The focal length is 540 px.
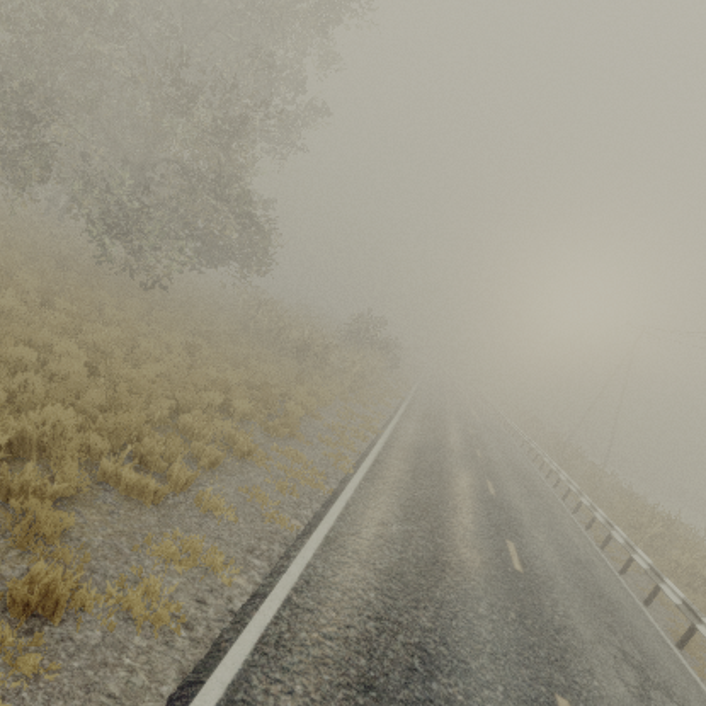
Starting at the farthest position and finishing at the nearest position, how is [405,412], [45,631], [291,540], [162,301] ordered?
[405,412]
[162,301]
[291,540]
[45,631]

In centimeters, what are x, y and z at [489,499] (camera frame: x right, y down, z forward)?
(380, 422, 1575)

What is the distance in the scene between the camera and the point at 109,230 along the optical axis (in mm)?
18218

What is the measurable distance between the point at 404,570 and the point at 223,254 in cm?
1910

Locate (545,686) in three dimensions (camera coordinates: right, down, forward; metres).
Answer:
(2.42, 4.26, 6.89)

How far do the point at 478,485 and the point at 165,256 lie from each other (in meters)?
12.4

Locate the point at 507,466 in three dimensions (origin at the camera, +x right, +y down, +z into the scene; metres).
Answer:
(6.42, 4.93, 23.67)

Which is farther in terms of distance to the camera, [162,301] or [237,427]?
[162,301]

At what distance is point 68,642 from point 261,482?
5.34m

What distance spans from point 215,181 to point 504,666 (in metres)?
17.4

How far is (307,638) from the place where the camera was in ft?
17.7

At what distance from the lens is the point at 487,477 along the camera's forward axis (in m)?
18.9

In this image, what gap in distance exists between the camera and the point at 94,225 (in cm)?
1797

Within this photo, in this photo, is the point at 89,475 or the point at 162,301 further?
the point at 162,301

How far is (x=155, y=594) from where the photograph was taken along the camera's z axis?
5.02 metres

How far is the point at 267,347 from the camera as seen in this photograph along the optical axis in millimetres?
22912

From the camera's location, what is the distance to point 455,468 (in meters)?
17.6

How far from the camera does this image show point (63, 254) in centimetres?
1923

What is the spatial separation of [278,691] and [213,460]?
15.1 ft

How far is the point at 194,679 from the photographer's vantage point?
4.22m

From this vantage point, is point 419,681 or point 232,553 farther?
point 232,553

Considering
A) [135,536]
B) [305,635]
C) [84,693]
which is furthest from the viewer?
[135,536]
